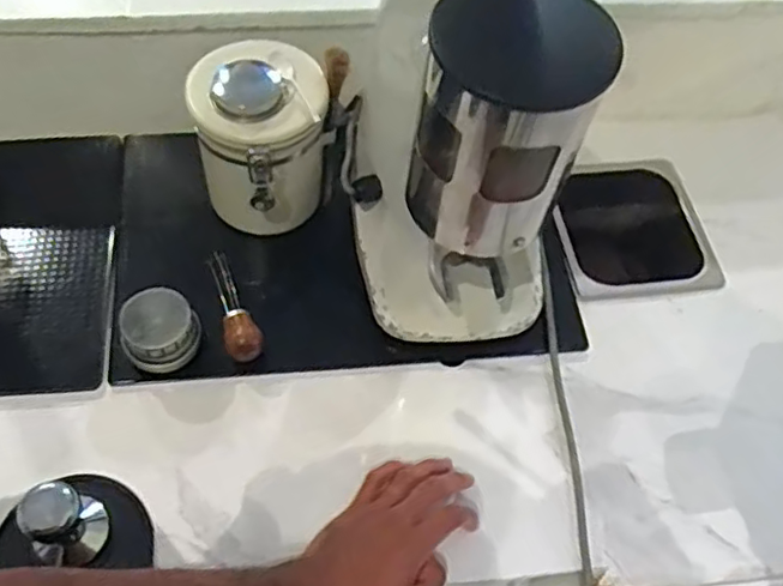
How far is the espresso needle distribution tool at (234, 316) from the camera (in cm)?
70.4
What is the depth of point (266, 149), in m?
0.645
